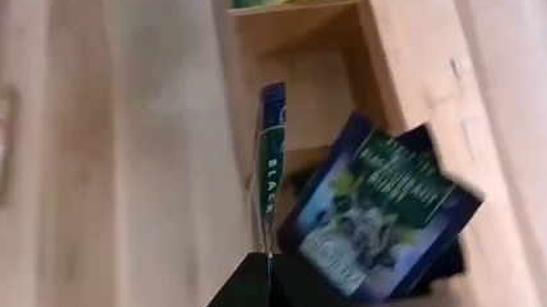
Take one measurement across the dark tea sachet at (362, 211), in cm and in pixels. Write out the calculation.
True size ≈ 6.4 cm
Endpoints: (313, 178), (435, 259)
Size in pixels = sqrt((435 - 313)^2 + (259 - 178)^2) = 146 px
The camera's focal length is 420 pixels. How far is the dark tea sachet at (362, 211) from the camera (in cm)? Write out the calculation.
Depth = focal length * true size / size in pixels = 420 * 6.4 / 146 = 18.4 cm
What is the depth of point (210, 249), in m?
0.231
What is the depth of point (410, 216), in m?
0.177
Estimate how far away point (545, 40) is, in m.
0.265
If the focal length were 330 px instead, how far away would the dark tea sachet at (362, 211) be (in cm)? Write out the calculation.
Depth = focal length * true size / size in pixels = 330 * 6.4 / 146 = 14.5 cm
